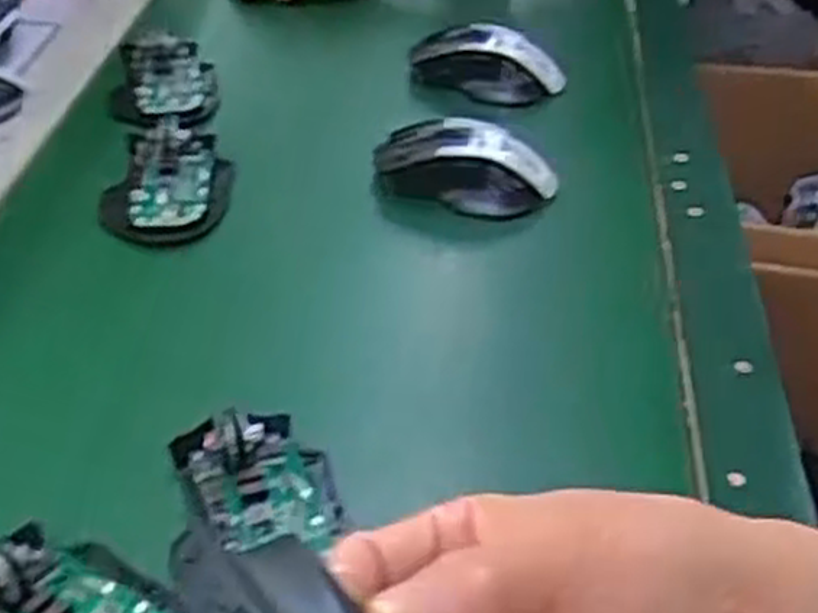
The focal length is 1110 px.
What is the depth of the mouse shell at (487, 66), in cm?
81.9
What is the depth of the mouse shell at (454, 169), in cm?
69.9
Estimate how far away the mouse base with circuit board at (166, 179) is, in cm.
68.9
